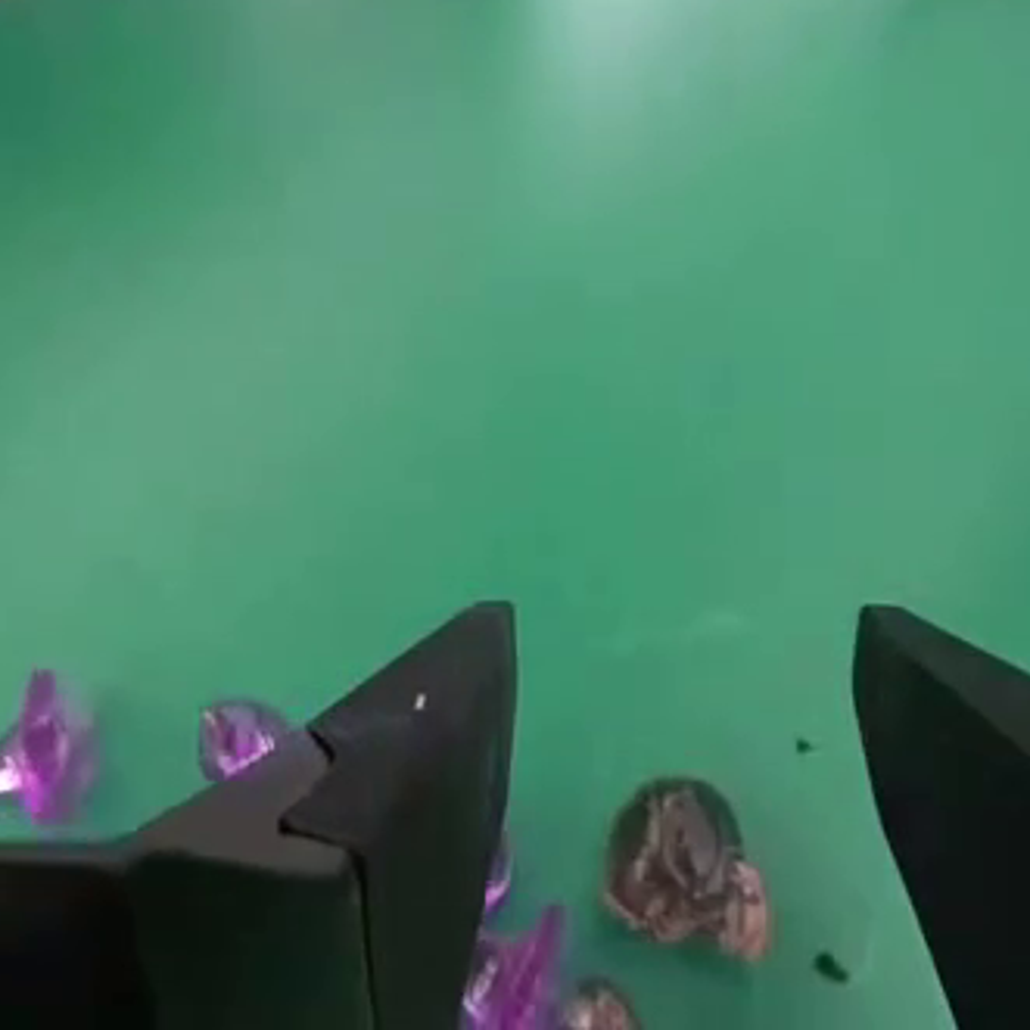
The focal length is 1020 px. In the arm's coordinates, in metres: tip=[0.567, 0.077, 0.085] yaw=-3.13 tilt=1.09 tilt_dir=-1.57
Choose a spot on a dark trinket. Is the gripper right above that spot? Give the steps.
Dark trinket: pixel (679, 869)
Where the gripper would land: (662, 823)
Offset right in the picture ≈ 0.003 m
Offset up in the picture ≈ -0.007 m
Picture right, in the arm's axes = (cos(yaw), sin(yaw)) = (cos(-3.13), sin(-3.13)) = (-1.000, -0.012)
Picture up, in the arm's axes = (-sin(yaw), cos(yaw)) = (0.012, -1.000)
Move = offset right × picture right + offset up × picture up = 0.003 × (-1.000, -0.012) + (-0.007) × (0.012, -1.000) = (-0.003, 0.007) m
Target = tip + move = (0.567, 0.077) + (-0.003, 0.007) = (0.564, 0.084) m
Length of the move = √((-0.003)² + 0.007²) = 0.008 m
Lined up (within 0.02 m)? 0.008 < 0.02, so yes
